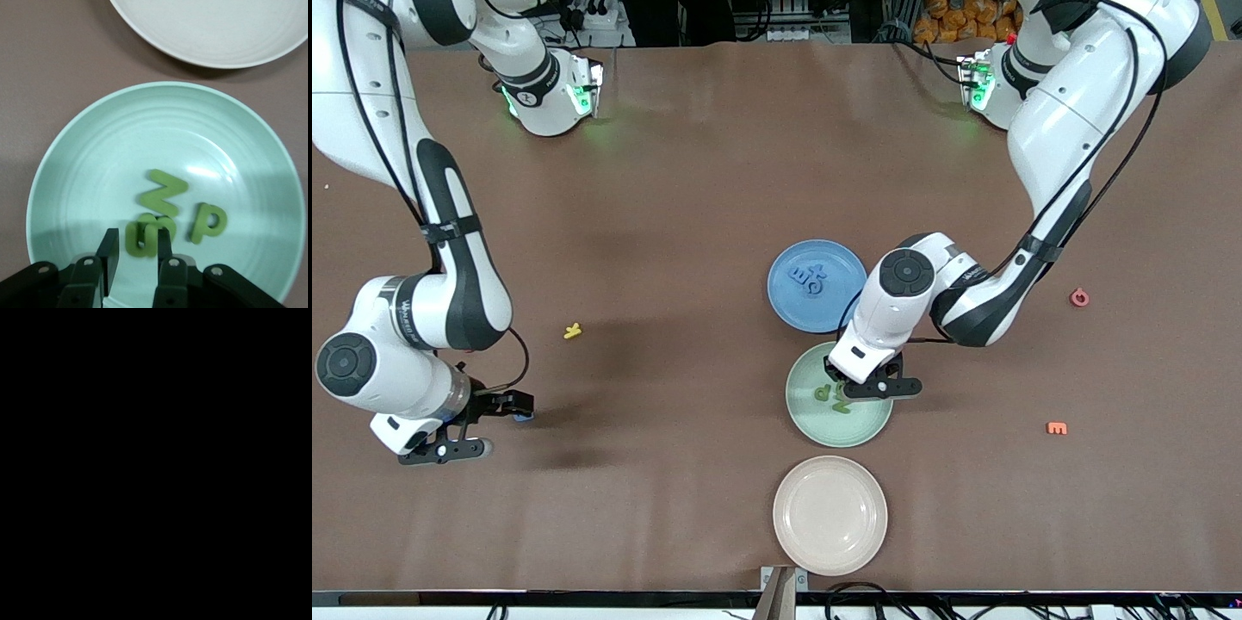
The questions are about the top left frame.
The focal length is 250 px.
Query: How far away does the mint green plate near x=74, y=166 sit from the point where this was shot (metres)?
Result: The mint green plate near x=74, y=166 sits about 0.182 metres away.
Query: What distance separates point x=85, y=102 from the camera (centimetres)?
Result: Maybe 19.8 centimetres.
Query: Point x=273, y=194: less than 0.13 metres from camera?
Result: No
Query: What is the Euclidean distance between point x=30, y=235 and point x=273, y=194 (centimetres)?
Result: 17.9 centimetres
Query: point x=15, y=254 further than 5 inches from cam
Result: Yes
